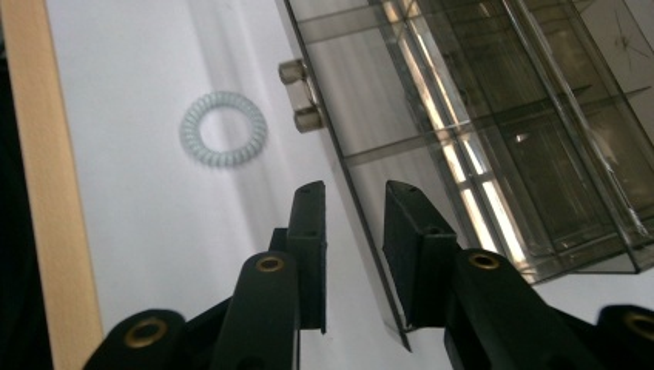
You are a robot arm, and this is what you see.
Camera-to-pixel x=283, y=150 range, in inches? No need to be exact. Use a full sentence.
Measured from the camera, pixel x=283, y=150 is 9 inches away.
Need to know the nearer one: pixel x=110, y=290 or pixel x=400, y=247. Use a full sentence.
Out of pixel x=110, y=290 and pixel x=400, y=247, closest to the camera is pixel x=400, y=247.
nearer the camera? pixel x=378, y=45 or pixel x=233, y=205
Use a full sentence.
Between pixel x=378, y=45 and pixel x=233, y=205, the one more in the foreground is pixel x=233, y=205.
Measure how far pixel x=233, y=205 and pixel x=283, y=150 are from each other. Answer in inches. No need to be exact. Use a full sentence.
The Euclidean distance from pixel x=233, y=205 to pixel x=283, y=150 measures 2 inches.
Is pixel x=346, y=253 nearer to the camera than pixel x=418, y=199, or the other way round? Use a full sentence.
Of pixel x=418, y=199 and pixel x=346, y=253, nearest the camera position is pixel x=418, y=199.
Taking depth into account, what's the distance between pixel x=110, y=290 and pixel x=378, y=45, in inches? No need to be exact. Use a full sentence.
A string stretched from pixel x=110, y=290 to pixel x=378, y=45 would measure 10 inches.
